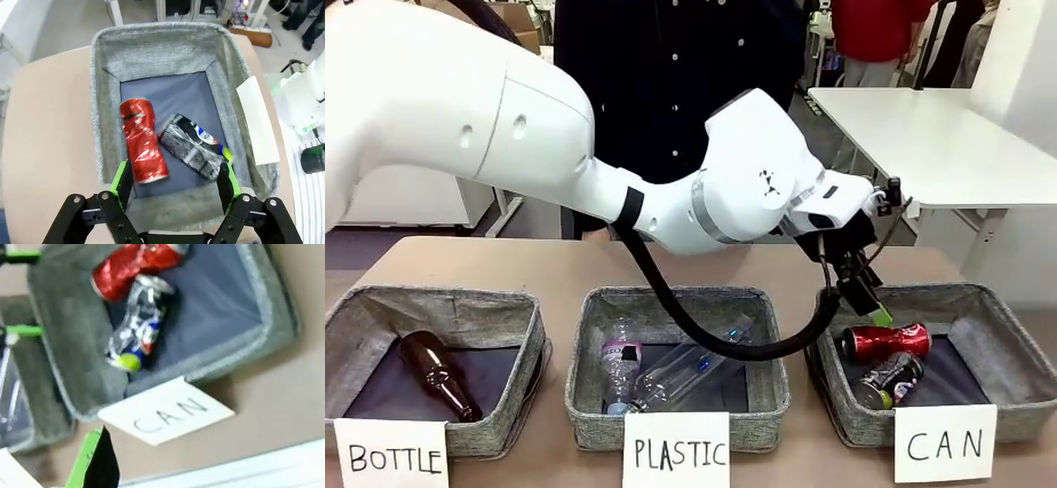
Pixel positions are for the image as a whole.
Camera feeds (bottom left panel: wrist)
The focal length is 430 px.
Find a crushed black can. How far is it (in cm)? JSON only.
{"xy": [139, 322], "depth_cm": 50.4}
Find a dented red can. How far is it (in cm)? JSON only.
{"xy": [139, 257], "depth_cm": 50.9}
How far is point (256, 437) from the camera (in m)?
0.47
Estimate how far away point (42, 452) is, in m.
0.63
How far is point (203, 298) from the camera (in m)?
0.51
